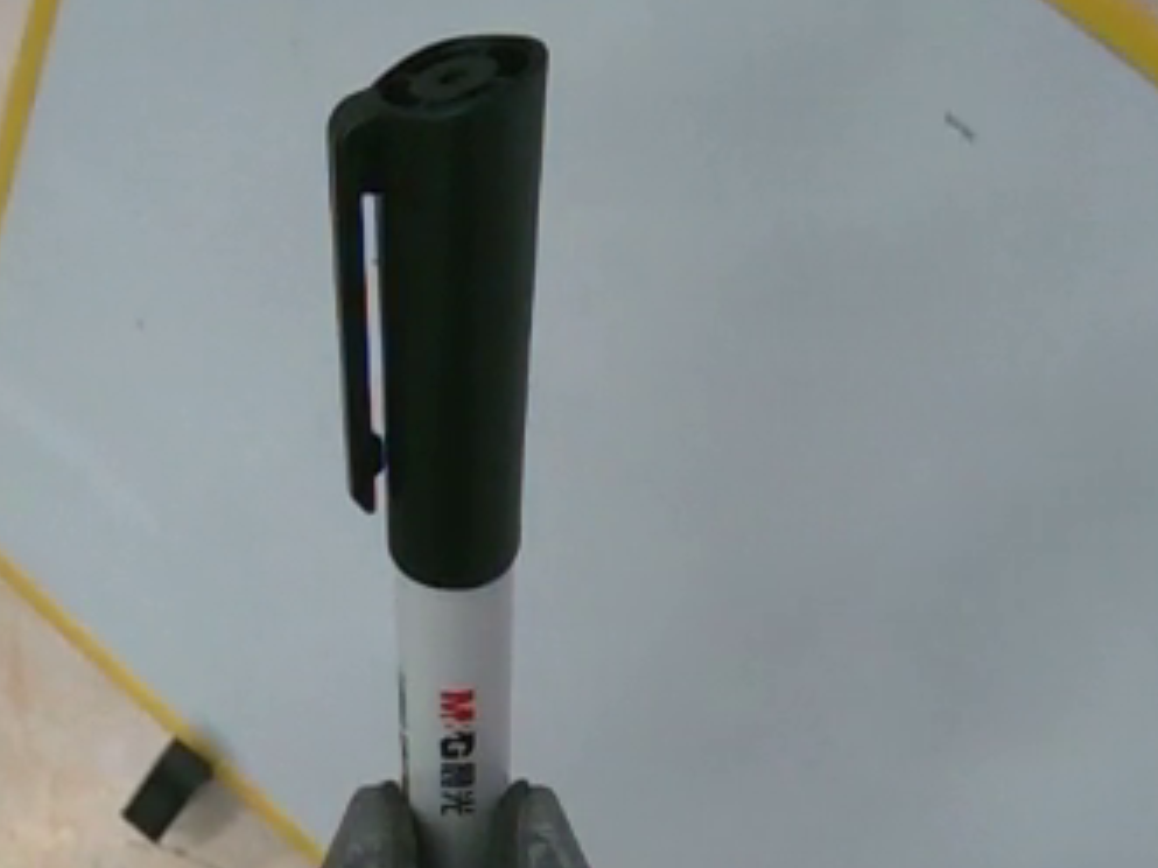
In the real world, how long is the black marker cap seen at (432, 134)? [inches] Just the number.
1.6
What's the black marker cap seen at (432, 134)'s width? [inches] Just the number.
0.6
How far does the black marker cap seen at (432, 134) lie from the point of view of this shot? [inches] Just the number.
3.8
